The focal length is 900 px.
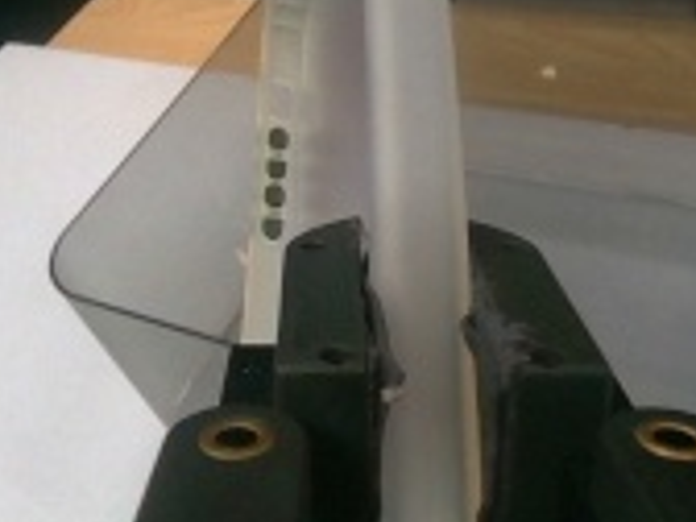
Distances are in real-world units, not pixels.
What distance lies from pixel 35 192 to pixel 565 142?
0.268 m

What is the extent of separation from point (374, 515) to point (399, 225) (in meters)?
0.031

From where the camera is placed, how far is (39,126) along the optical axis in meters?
0.504

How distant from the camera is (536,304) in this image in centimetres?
8.8

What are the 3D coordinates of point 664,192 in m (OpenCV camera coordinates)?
(0.126, -0.027, 0.363)

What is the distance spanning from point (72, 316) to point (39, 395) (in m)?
0.041

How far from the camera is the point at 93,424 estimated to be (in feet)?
1.165

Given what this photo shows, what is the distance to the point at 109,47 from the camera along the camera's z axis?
0.577m

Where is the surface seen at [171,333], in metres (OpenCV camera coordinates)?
(-0.049, 0.020, 0.248)

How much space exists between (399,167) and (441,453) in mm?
32

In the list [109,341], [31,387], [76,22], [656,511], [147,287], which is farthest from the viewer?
[76,22]

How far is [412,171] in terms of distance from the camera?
0.100m

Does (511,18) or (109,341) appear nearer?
(109,341)

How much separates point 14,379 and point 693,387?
270 mm

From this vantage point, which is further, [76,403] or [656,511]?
[76,403]

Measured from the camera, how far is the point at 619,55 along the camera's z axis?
0.323 m

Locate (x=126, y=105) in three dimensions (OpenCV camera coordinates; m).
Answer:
(-0.124, -0.087, 0.498)

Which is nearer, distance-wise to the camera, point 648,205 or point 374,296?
point 374,296

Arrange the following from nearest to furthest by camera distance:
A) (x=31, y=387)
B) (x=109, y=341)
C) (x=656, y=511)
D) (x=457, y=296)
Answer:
(x=656, y=511)
(x=457, y=296)
(x=109, y=341)
(x=31, y=387)

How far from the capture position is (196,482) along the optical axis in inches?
2.62

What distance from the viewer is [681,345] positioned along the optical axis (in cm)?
31.7

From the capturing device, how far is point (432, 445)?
8.7 centimetres
